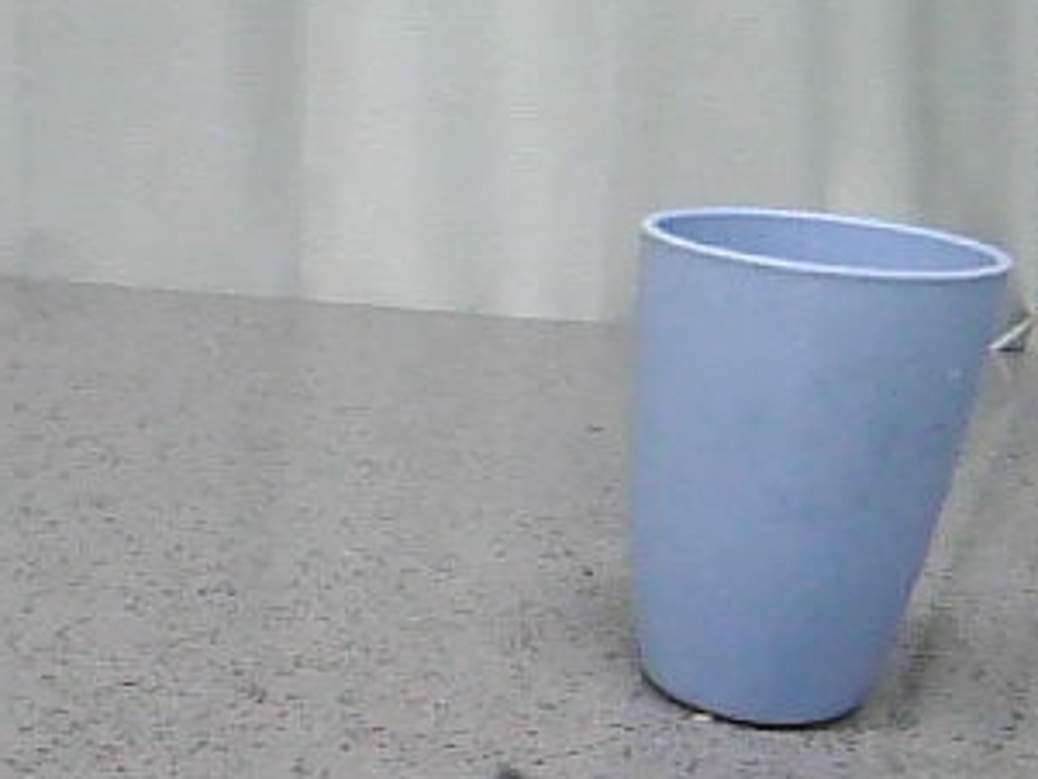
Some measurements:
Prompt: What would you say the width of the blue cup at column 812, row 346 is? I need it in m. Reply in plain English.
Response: Width-wise, the blue cup at column 812, row 346 comes in at 0.069 m.

